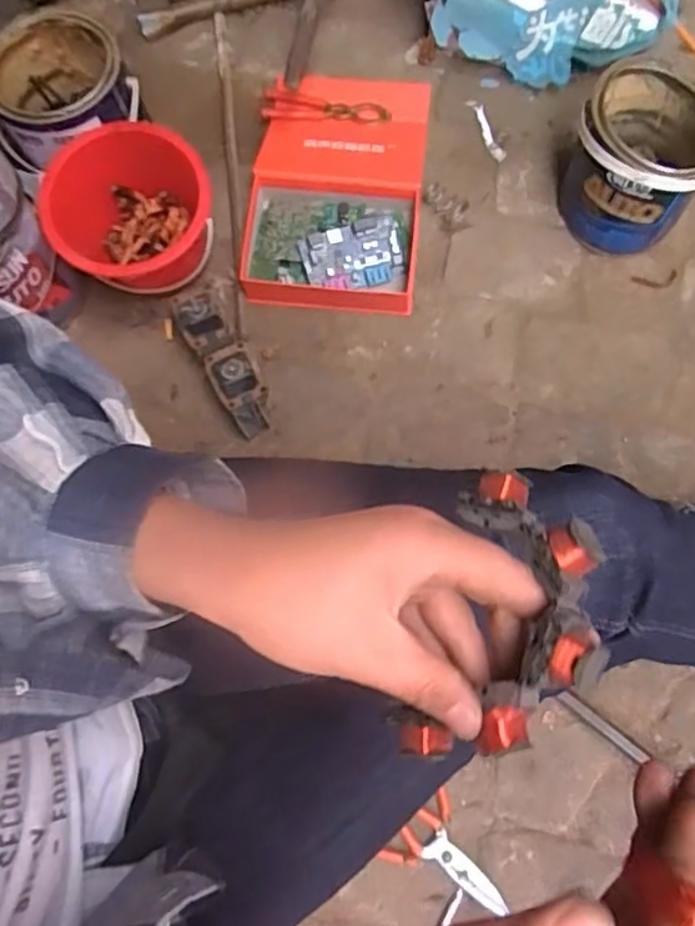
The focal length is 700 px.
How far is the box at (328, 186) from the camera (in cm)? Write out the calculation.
Edge pixels: (343, 77), (324, 309)
True span ≈ 30.2 cm
Apparent span = sqrt((343 - 324)^2 + (309 - 77)^2) = 233 px
Distance from the camera = focal length * true span / apparent span = 700 * 30.2 / 233 = 90.7 cm
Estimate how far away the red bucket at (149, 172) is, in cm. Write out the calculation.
Edge pixels: (37, 207), (212, 207)
True span ≈ 20.8 cm
Apparent span = 212 - 37 = 175 px
Distance from the camera = focal length * true span / apparent span = 700 * 20.8 / 175 = 83.2 cm
